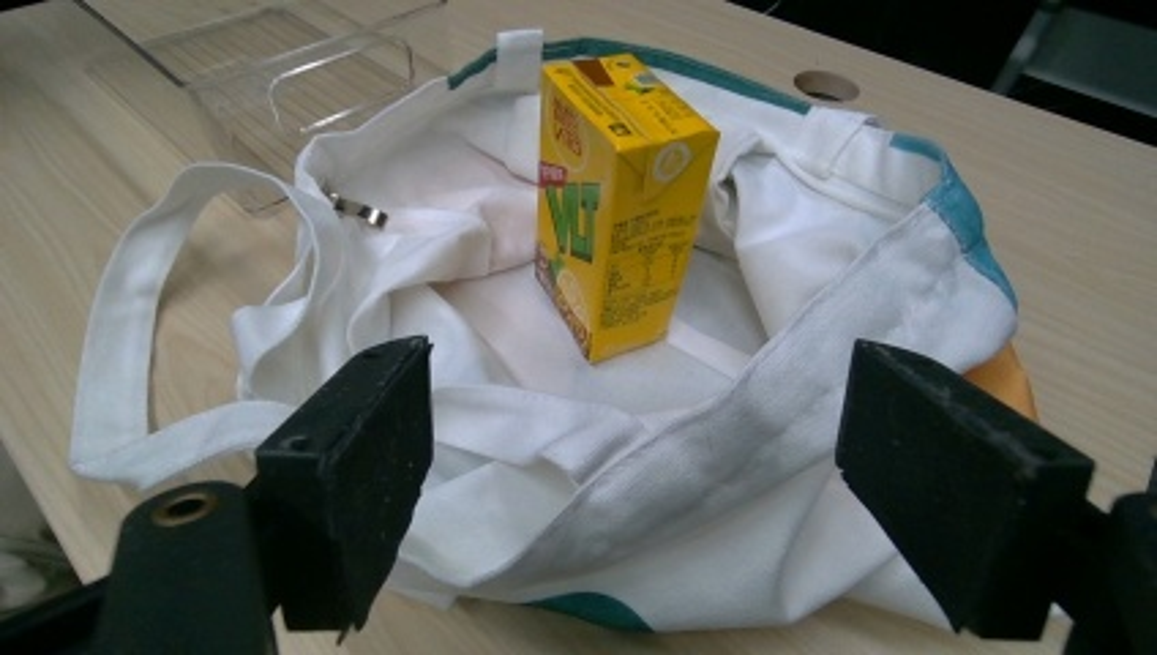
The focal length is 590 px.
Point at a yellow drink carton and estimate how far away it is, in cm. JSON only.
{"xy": [615, 192], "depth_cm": 19.8}
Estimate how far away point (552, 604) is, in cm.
18.5
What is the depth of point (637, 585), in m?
0.17
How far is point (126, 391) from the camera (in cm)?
24.6
